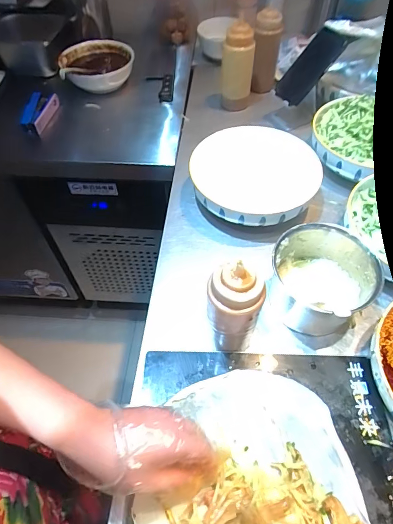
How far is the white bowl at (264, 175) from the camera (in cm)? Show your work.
Opposite edges: (189, 175), (323, 175)
Real span across the view: about 24.4 cm
Span in the image = 323 - 189 = 134 px
Focal length: about 360 px
Distance = focal length * real span / span in the image = 360 * 24.4 / 134 = 65.6 cm
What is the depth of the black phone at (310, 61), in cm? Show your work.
Opposite edges: (339, 33), (281, 99)
Real span across the view: about 18.3 cm
Span in the image = sqrt((339 - 281)^2 + (99 - 33)^2) = 88 px
Distance = focal length * real span / span in the image = 360 * 18.3 / 88 = 74.9 cm
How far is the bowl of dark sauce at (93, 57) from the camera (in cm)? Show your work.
Opposite edges: (57, 62), (134, 61)
Real span across the view: about 19.2 cm
Span in the image = sqrt((134 - 57)^2 + (62 - 61)^2) = 77 px
Distance = focal length * real span / span in the image = 360 * 19.2 / 77 = 89.8 cm
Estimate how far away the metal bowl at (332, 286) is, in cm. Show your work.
Opposite edges: (269, 283), (384, 283)
Real span across the view: about 16.4 cm
Span in the image = 384 - 269 = 115 px
Distance = focal length * real span / span in the image = 360 * 16.4 / 115 = 51.3 cm
